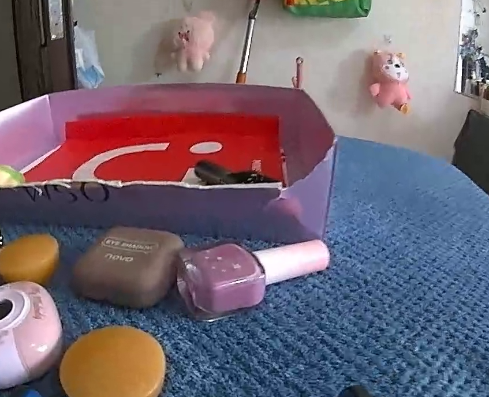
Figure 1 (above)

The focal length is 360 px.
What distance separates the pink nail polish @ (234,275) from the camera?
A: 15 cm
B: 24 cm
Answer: A: 15 cm
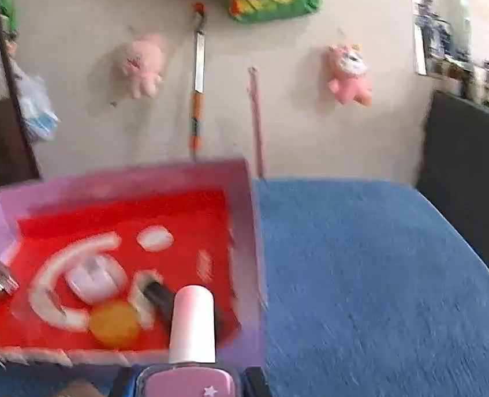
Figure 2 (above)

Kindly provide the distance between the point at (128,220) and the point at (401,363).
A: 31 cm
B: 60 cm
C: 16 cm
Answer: A: 31 cm
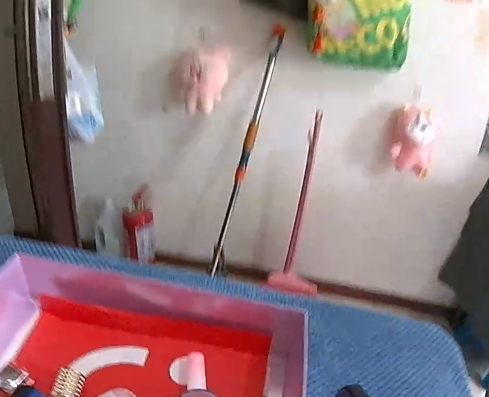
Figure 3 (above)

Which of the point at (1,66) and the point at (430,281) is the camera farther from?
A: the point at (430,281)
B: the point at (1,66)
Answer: A: the point at (430,281)
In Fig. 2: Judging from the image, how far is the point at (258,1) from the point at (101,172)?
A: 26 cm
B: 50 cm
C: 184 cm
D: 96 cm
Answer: D: 96 cm
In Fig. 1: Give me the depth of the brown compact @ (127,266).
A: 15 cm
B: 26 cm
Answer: A: 15 cm
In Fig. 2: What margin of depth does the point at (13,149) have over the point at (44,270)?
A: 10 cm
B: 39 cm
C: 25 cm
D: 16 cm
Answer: B: 39 cm
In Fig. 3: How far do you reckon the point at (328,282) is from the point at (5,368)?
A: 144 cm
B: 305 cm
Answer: A: 144 cm
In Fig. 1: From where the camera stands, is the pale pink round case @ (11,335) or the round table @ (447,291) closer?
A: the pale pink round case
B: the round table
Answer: A: the pale pink round case
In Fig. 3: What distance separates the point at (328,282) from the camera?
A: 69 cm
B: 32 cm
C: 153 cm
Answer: C: 153 cm
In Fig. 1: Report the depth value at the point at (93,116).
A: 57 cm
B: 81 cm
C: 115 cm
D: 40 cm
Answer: D: 40 cm
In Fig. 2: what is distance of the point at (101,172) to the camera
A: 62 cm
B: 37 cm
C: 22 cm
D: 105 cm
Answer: B: 37 cm
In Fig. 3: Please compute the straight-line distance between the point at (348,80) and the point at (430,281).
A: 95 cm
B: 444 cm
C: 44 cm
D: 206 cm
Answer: A: 95 cm
